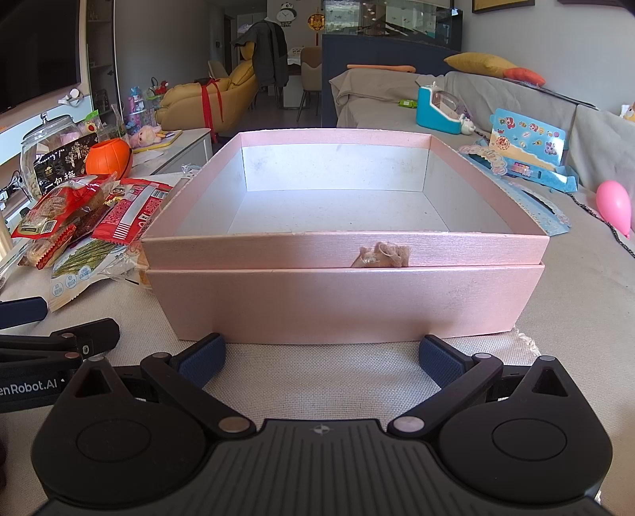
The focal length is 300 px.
The z-distance from the camera to the spot at (x=203, y=419) is 6 centimeters.
The straight-line distance between the spot at (x=299, y=167) and the spot at (x=243, y=162) is 6 centimeters.
The photo places the spot at (x=318, y=241) at a depth of 11 centimeters.
